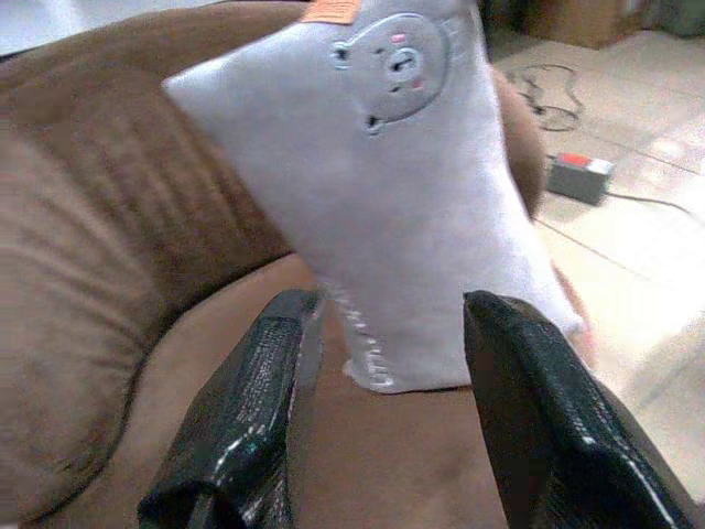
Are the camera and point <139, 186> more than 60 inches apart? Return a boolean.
False
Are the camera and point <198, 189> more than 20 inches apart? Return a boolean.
True
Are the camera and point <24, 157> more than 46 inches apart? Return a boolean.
False
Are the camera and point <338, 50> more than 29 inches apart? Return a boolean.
False
